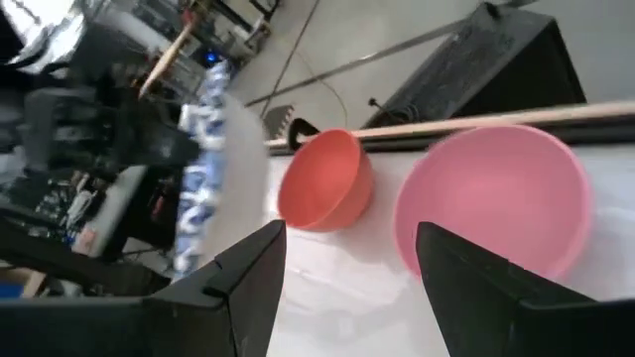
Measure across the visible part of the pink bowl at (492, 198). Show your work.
Actual size ~ 14.8 cm
Edges: (397, 200), (591, 202)
Size in pixels = sqrt((591 - 397)**2 + (202 - 200)**2) = 194 px
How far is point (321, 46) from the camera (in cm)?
321.8
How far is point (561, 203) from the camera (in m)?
0.25
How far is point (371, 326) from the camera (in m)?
0.36
